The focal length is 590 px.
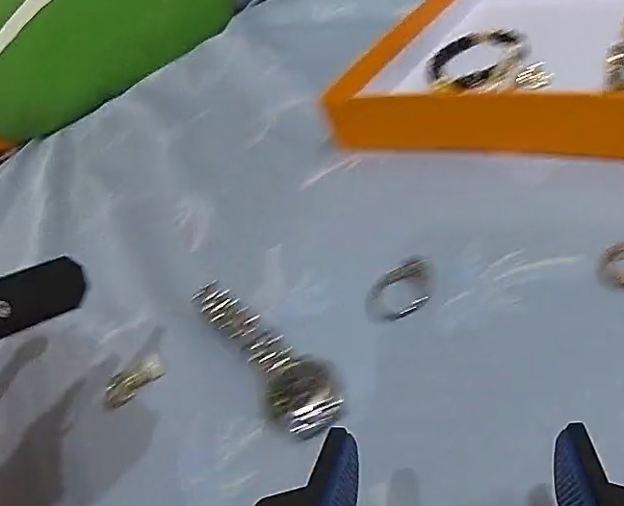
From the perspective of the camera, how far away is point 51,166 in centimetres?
49.8

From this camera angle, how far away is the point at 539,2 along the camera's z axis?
14.27 inches

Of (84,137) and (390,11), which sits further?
(84,137)

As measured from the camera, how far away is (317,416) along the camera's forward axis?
175 mm

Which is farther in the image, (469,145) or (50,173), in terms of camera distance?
(50,173)

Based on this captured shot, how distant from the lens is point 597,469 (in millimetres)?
89

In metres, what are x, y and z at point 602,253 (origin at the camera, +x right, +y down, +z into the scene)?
(0.096, -0.001, 0.181)

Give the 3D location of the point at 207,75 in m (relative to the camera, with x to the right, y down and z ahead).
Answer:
(-0.092, -0.148, 0.483)

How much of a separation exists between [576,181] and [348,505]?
0.17 metres

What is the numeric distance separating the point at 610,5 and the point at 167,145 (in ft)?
1.02

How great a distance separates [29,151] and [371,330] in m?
0.52

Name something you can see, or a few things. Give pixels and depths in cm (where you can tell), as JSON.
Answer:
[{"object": "silver ring", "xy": [400, 286]}, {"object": "orange box", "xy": [549, 127], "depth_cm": 22.2}, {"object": "silver watch", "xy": [273, 359], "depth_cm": 20.3}, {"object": "green round cushion", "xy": [85, 17], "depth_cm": 58.0}]

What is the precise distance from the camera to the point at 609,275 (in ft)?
0.57

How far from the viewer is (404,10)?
44.5cm

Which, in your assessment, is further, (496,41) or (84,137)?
(84,137)

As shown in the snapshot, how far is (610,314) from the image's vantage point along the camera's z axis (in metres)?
0.16

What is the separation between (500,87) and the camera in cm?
27.5

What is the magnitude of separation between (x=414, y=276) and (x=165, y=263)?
13.4 centimetres
